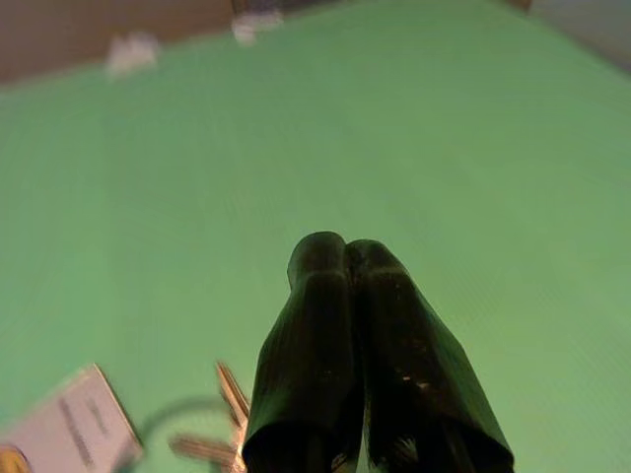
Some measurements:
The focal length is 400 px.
Operator: Say whether the spot at pixel (38,440) is located less than 10 cm from the camera that shot this.
a. No
b. Yes
Robot: a. No
Operator: Check: the spot at pixel (115,185) nearer than 50 cm to camera?
a. Yes
b. No
Robot: a. Yes
Operator: Which one is closer up, the spot at pixel (50,130) or the spot at pixel (483,209)?
a. the spot at pixel (483,209)
b. the spot at pixel (50,130)
Robot: a. the spot at pixel (483,209)
Operator: Let me know the depth of the spot at pixel (139,74).
a. 37 cm
b. 20 cm
Robot: a. 37 cm
Operator: How far from the camera would you say the spot at pixel (477,297) is?
a. 30 cm
b. 19 cm
Robot: b. 19 cm
Operator: How far does the spot at pixel (188,412) lie from the point of view of this shot?
a. 4 cm
b. 17 cm
c. 8 cm
d. 2 cm
Robot: b. 17 cm
Operator: How far would I have to move to get from the spot at pixel (188,412) to the spot at pixel (115,185) in a straight line?
a. 9 cm
b. 30 cm
c. 17 cm
Robot: c. 17 cm
